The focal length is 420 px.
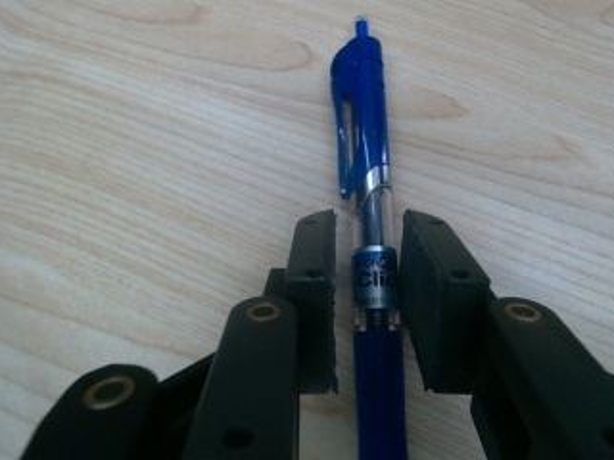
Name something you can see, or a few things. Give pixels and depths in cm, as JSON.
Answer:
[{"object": "blue pen", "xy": [363, 144], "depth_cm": 11.4}, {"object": "wooden table", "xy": [66, 144], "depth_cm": 12.9}]

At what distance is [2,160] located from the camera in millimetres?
128

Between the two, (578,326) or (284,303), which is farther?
(578,326)

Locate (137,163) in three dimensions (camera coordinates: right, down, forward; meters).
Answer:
(-0.050, -0.020, 0.126)

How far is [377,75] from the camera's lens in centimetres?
12.0

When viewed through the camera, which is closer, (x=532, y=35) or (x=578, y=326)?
(x=578, y=326)

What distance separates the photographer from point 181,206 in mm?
121

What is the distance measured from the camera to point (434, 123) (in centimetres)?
12.5

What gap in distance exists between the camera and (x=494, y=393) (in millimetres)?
66

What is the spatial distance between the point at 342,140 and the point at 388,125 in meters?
0.018

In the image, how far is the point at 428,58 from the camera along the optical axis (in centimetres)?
13.2

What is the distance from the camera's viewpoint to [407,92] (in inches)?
5.07

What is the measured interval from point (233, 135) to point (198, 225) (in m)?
0.030

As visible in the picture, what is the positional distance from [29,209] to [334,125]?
0.092 metres

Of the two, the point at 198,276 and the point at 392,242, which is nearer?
the point at 392,242

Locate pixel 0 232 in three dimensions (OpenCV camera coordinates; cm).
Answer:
(-8.6, 0.1, 12.1)

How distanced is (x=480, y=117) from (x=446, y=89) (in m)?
0.014

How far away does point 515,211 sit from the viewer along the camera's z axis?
0.378 feet
